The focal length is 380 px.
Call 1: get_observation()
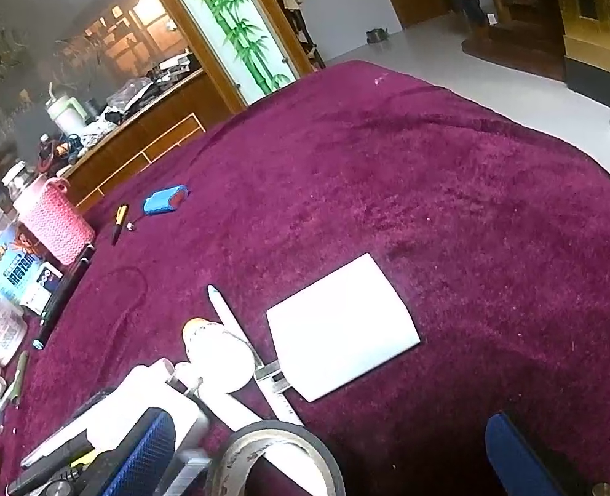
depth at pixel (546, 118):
1498 mm
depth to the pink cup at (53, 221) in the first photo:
485 mm
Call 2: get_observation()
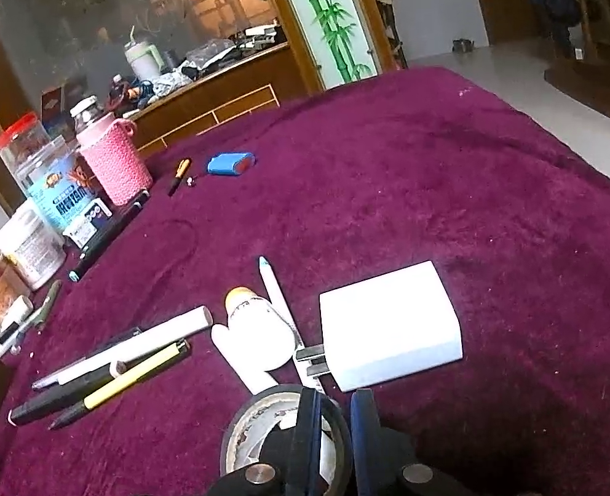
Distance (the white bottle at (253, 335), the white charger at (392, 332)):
70 mm
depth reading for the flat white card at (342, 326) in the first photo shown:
150 mm
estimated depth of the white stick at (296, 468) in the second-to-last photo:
130 mm
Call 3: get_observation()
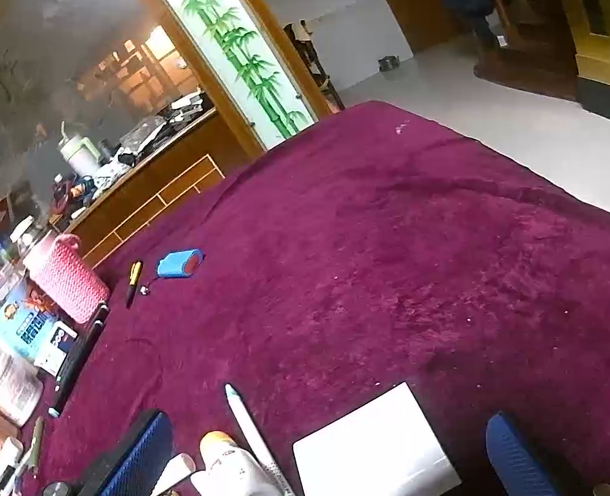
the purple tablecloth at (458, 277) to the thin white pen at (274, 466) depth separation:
43 mm
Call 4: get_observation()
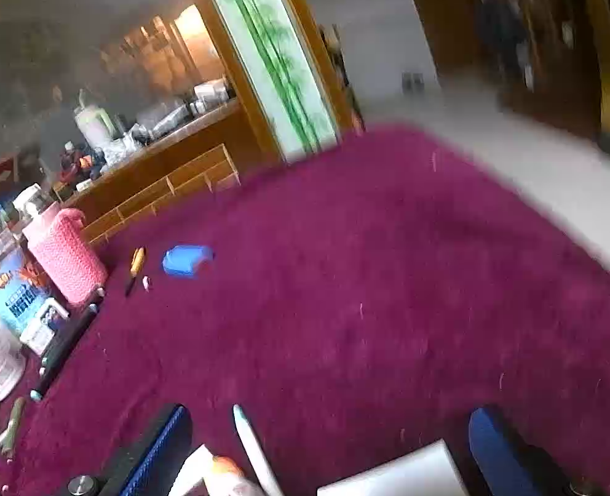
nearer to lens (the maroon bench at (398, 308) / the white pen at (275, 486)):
The white pen
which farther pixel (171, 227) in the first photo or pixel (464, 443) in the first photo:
Pixel (171, 227) in the first photo
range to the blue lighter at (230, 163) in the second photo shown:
454 mm
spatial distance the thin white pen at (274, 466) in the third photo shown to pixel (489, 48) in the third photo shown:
3379 mm
